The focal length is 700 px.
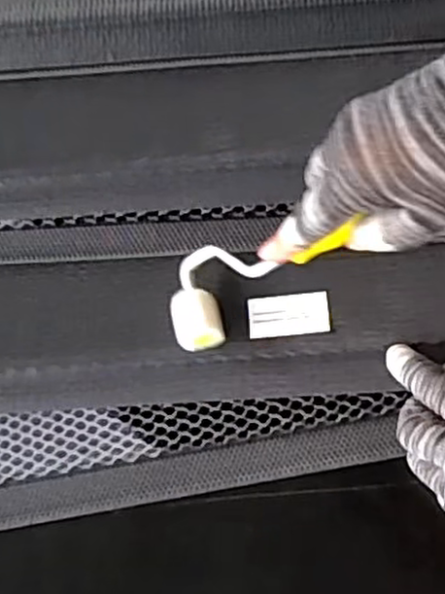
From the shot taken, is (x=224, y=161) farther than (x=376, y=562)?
Yes

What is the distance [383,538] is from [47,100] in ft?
1.178

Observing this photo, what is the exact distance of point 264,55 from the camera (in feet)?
1.549

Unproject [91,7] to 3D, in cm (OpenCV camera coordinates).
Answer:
(-8.6, -19.4, 48.8)

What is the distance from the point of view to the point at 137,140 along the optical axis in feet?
1.549

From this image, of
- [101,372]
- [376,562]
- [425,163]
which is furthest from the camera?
[101,372]

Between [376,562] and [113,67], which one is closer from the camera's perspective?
[376,562]

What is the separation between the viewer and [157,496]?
43.8 cm

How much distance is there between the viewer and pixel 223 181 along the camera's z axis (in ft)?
1.502

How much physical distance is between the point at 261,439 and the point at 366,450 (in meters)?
0.065

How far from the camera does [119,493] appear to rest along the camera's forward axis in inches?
17.35

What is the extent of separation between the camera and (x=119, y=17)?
1.590 ft

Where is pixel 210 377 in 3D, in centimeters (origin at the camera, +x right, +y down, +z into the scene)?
(-0.7, 5.0, 44.0)

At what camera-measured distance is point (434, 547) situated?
1.323ft

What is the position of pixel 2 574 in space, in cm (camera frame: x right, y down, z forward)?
(-13.3, 16.9, 44.0)

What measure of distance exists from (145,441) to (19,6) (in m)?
0.305

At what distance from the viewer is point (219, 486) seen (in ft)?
1.423

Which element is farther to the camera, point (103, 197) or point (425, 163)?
point (103, 197)

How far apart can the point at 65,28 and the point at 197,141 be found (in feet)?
0.395

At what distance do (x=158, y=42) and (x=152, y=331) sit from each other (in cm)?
19.3

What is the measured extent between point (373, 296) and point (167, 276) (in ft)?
0.437

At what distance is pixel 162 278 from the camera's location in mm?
461

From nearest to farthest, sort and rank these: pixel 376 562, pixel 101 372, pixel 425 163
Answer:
pixel 425 163 → pixel 376 562 → pixel 101 372
